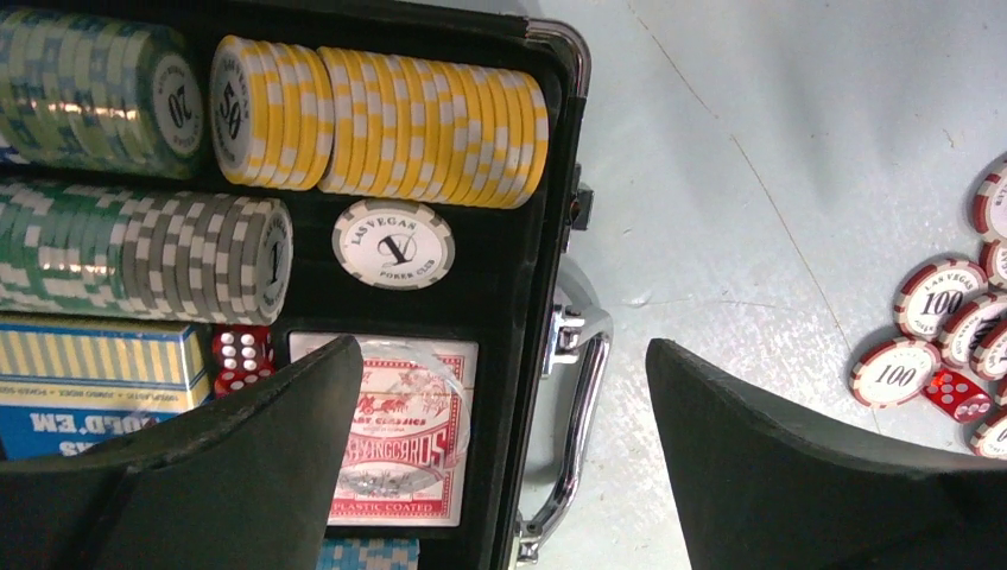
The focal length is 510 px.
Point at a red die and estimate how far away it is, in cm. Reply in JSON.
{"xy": [952, 391], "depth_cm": 23.5}
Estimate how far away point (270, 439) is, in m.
0.092
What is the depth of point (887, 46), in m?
0.179
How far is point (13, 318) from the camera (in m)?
0.162
